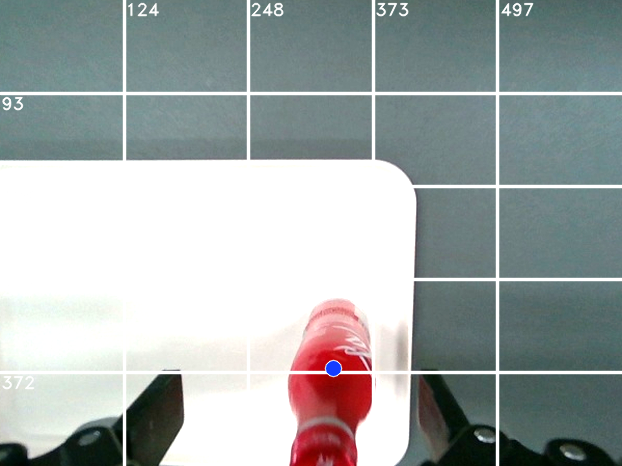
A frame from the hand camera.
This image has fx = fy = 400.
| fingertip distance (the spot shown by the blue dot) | 6 cm |
